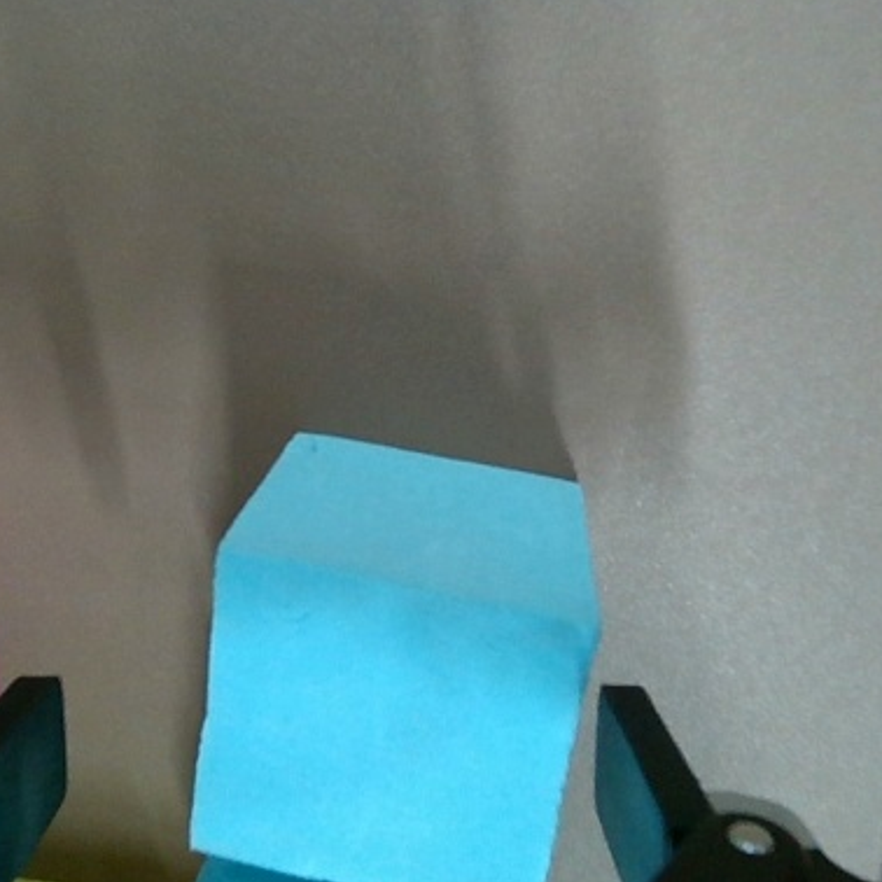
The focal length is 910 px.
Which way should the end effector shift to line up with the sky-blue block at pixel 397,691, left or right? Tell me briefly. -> Relative to the gripper, the sky-blue block at pixel 397,691 is on the right.
